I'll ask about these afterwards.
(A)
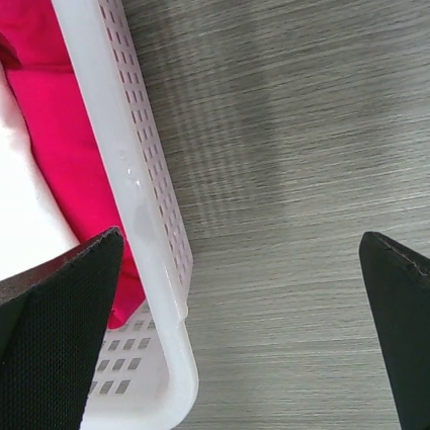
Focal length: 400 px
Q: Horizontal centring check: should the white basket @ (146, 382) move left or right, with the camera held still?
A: Right.
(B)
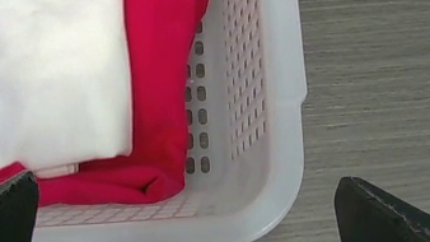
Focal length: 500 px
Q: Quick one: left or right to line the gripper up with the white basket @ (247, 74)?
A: Right.
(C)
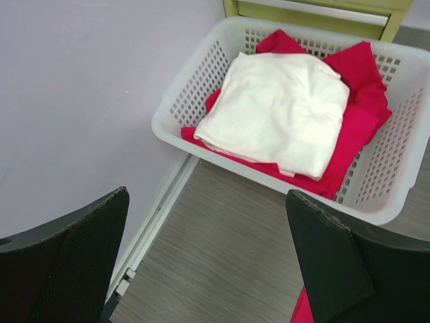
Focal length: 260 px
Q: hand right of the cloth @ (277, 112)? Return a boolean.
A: False
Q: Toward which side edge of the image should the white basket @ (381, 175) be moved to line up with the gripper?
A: Left.
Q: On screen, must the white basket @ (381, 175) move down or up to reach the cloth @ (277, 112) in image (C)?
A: Up.
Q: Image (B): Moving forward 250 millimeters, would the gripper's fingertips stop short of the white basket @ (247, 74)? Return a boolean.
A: False
